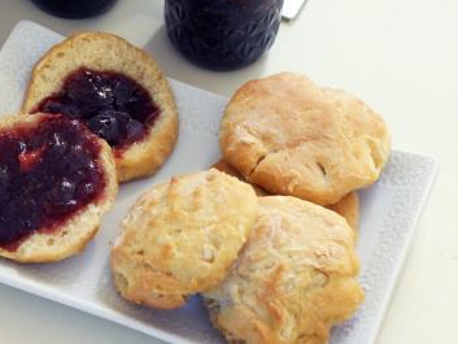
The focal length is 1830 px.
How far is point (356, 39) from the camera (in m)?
1.00
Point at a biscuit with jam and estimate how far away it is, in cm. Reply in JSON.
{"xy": [109, 98], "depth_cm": 93.7}
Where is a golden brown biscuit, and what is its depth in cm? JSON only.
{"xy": [302, 139], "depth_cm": 89.6}
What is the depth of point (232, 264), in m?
0.84
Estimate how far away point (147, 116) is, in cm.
93.5
